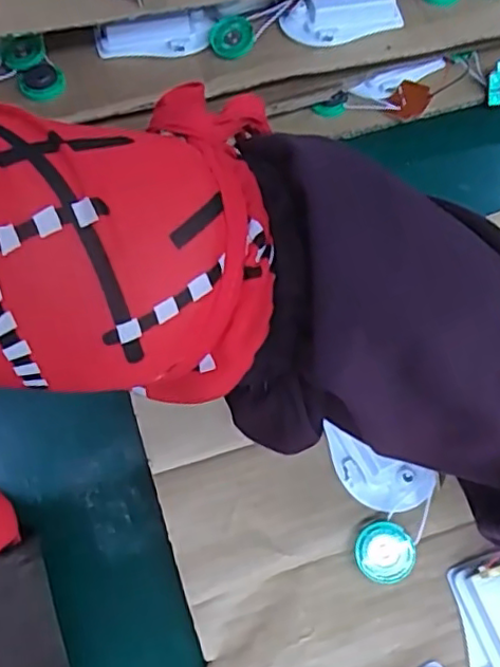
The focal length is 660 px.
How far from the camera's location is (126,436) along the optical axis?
0.365 metres

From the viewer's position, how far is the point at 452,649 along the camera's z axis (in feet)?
1.013

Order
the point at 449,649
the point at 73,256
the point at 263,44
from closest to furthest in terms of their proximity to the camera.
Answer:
the point at 73,256
the point at 449,649
the point at 263,44

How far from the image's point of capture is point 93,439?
0.367 meters

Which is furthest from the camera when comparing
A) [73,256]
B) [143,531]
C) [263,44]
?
[263,44]

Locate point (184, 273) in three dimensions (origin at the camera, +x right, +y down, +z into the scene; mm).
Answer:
(-19, -17, 188)

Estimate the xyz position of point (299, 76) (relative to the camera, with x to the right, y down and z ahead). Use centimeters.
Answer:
(3.2, -16.6, 43.3)

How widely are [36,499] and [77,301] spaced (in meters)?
0.218

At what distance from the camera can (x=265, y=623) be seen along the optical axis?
0.313 metres

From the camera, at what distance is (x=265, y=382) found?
0.233m

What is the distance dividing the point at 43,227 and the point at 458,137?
38.1 centimetres

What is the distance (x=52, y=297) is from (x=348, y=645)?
228 millimetres

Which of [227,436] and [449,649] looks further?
[227,436]

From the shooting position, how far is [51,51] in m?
0.439

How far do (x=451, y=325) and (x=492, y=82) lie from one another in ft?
1.149

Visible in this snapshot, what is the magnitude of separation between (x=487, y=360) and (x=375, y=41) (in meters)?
0.308

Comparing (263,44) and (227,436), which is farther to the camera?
(263,44)

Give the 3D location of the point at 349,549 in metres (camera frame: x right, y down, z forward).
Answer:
(0.050, 0.109, 0.330)

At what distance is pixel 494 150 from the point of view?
474 mm

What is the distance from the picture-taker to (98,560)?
34.1cm

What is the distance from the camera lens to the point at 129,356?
0.633 feet

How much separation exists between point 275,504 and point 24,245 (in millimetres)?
213

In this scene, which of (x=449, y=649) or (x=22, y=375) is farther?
(x=449, y=649)
